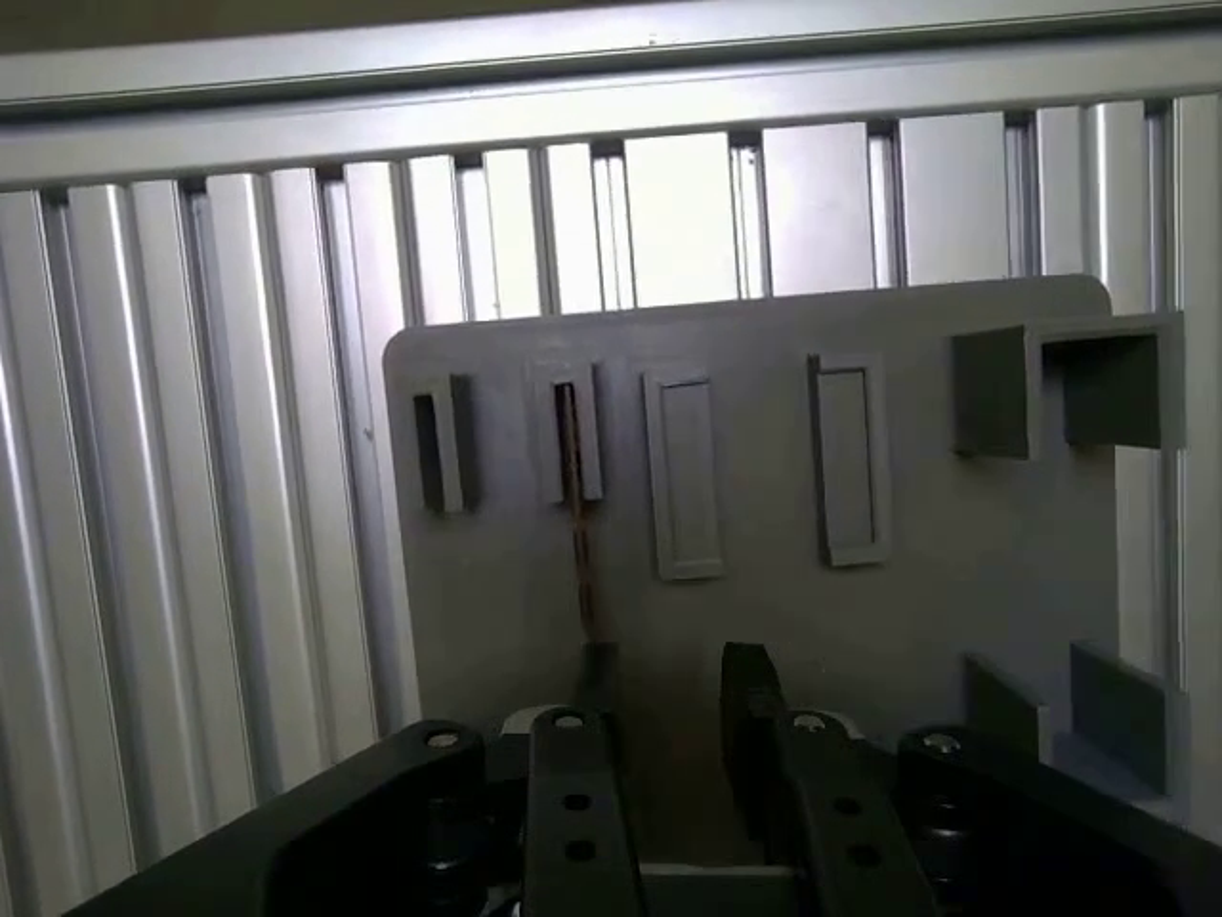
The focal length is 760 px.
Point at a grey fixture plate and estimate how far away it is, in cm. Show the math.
Pixel: (995, 558)
Endpoints: (410, 601), (1115, 543)
Span in the image = √((1115 − 410)² + (601 − 543)²) = 707 px
True span ≈ 20.5 cm
Distance from the camera = focal length × true span ÷ span in the image = 760 × 20.5 ÷ 707 = 22.0 cm
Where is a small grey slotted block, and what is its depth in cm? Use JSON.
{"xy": [1117, 363], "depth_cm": 19.0}
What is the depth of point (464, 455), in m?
0.204
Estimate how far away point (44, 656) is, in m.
0.226
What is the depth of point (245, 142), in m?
0.213
